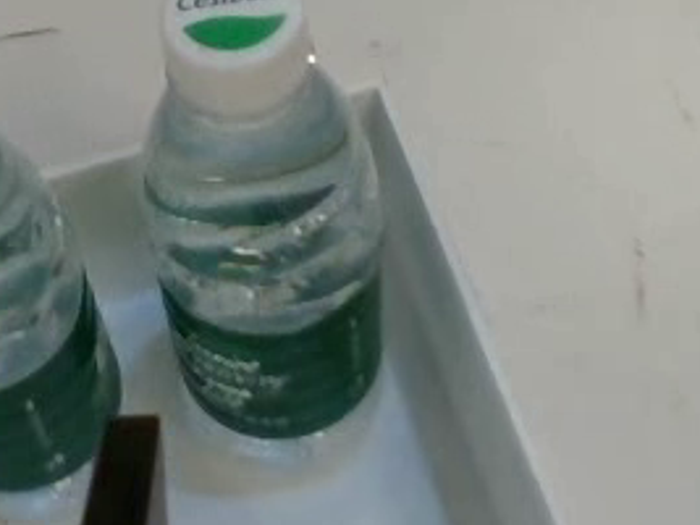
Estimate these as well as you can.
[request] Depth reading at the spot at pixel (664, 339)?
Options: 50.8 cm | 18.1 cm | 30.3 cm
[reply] 50.8 cm
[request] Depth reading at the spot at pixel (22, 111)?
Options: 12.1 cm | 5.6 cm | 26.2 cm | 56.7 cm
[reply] 56.7 cm
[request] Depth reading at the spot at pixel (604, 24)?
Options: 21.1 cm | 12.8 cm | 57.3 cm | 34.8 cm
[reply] 57.3 cm
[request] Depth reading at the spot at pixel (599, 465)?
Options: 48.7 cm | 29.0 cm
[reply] 48.7 cm
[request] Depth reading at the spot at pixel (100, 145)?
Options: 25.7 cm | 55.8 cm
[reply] 55.8 cm
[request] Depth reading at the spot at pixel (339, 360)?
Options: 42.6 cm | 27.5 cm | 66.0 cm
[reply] 42.6 cm
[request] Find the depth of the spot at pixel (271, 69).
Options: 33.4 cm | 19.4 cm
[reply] 33.4 cm
